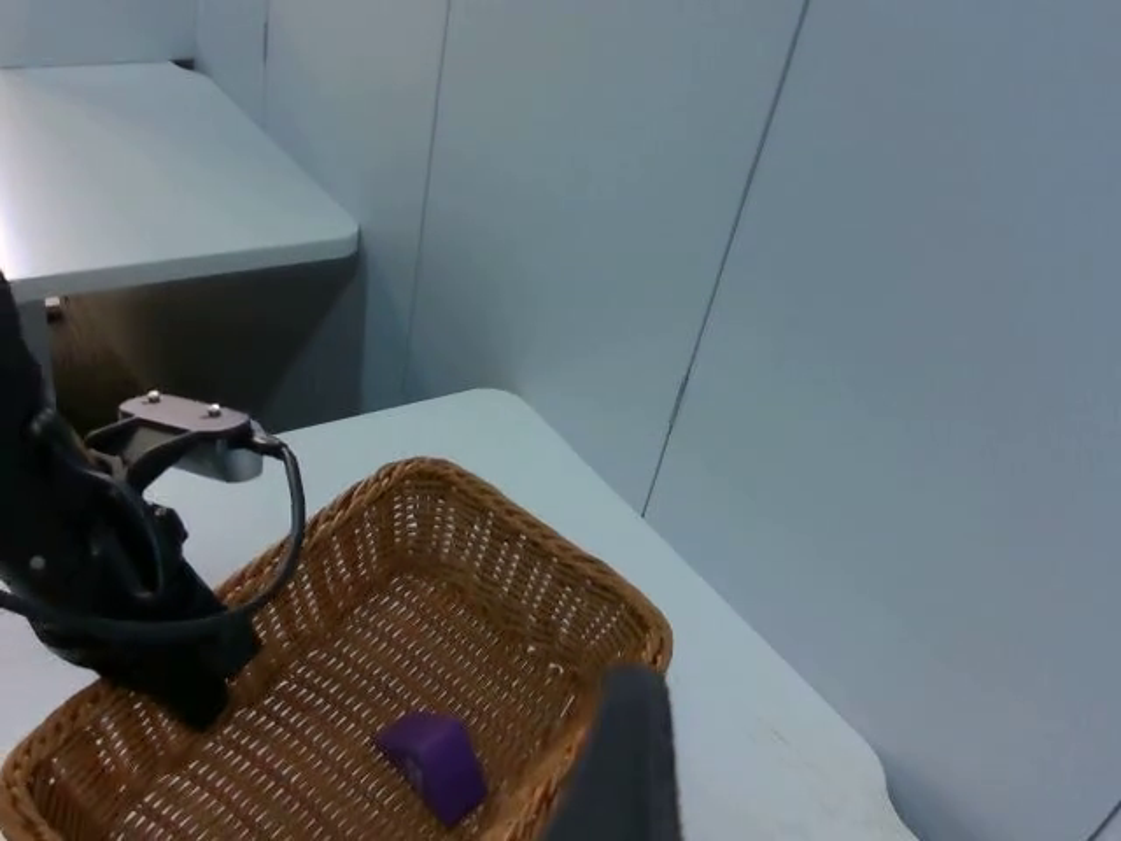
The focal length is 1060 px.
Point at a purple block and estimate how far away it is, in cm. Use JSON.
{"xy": [430, 749], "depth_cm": 62.7}
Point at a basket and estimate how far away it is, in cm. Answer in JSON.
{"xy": [433, 600], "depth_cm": 76.2}
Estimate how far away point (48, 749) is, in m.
0.522
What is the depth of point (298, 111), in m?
1.313
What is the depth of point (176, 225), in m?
1.181
